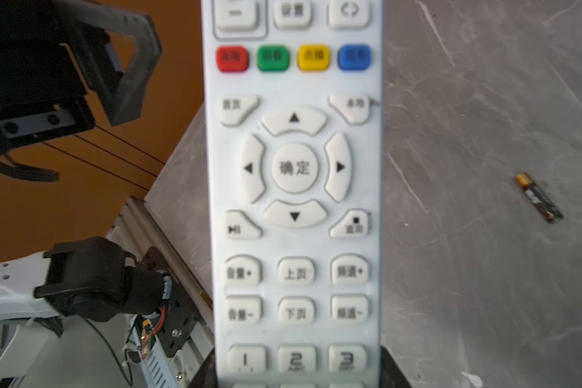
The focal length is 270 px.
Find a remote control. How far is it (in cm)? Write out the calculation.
Location: (292, 31)
Edges: (210, 215), (381, 215)
Size in the image = 381 - 210 = 171 px
Physical size ≈ 4.6 cm
Depth = focal length · physical size / size in the image = 270 · 4.6 / 171 = 7.3 cm
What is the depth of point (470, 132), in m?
0.269
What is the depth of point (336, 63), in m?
0.069
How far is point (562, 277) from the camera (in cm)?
19.6
